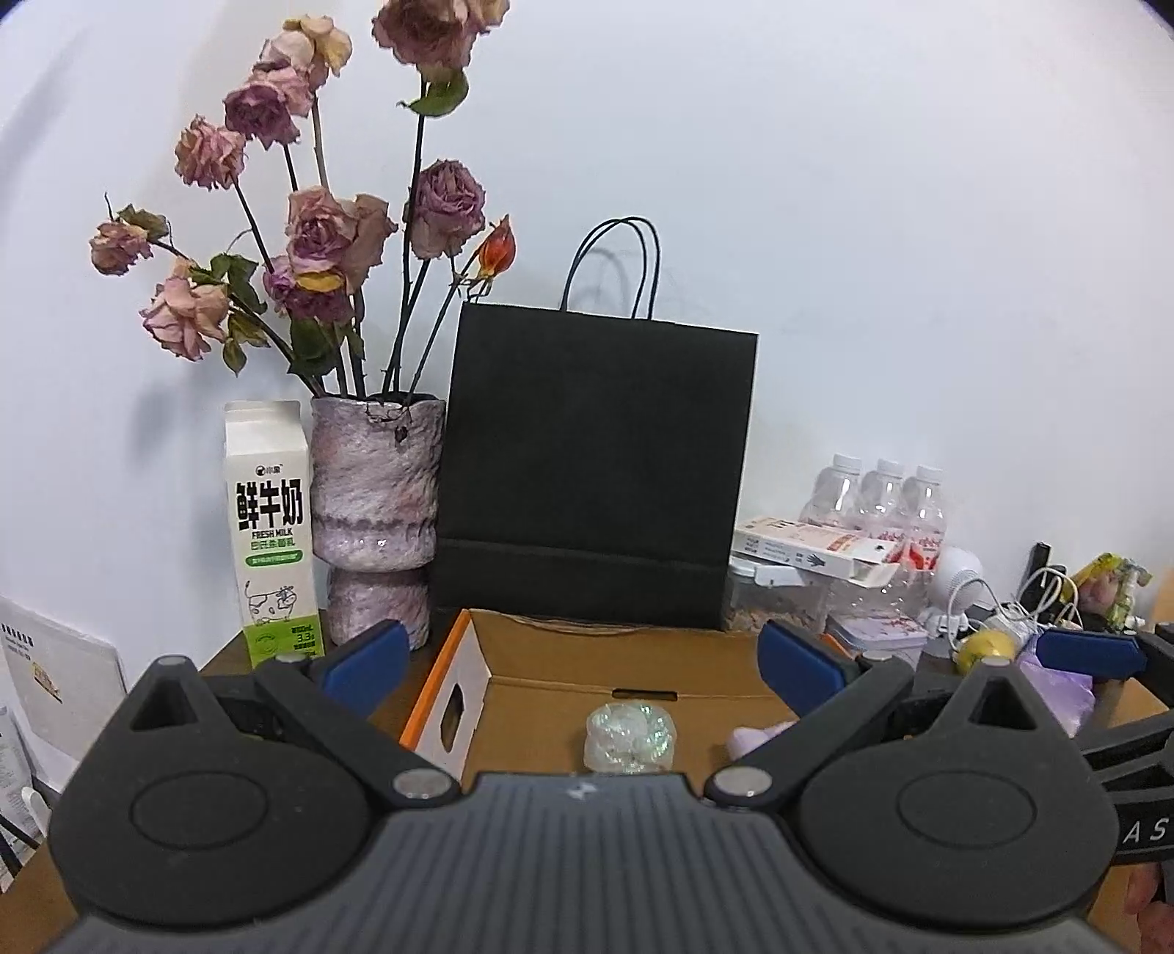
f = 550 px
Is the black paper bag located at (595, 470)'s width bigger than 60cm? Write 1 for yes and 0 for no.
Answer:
0
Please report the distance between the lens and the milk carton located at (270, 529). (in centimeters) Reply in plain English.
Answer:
The z-distance from the camera to the milk carton located at (270, 529) is 39.8cm.
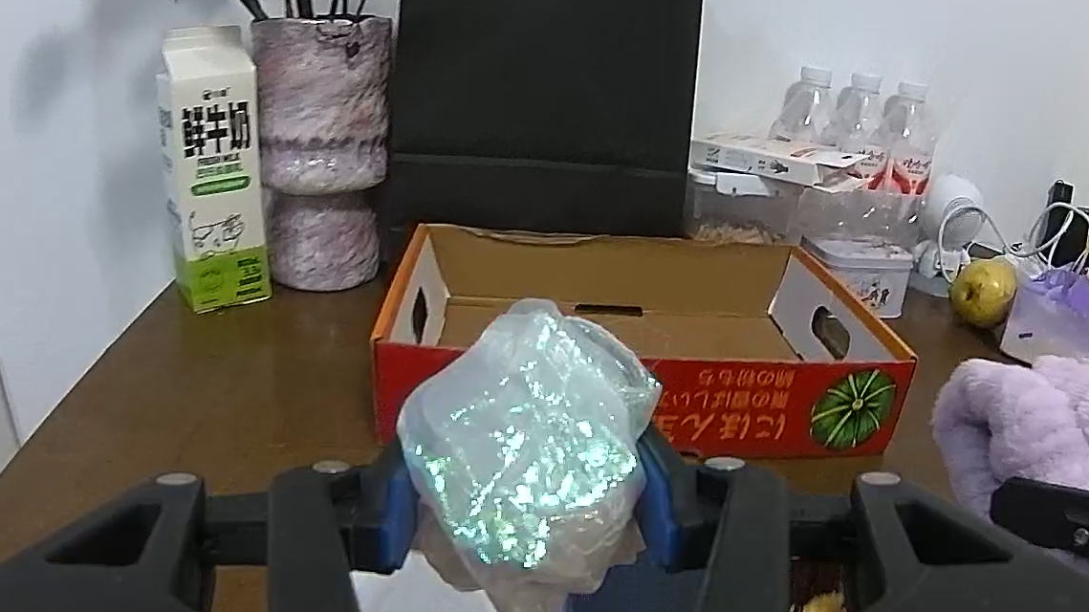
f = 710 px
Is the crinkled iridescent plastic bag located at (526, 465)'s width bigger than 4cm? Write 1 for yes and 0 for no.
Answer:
1
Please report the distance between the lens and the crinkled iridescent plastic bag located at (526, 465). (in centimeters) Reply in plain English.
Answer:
The z-distance from the camera to the crinkled iridescent plastic bag located at (526, 465) is 11.9cm.
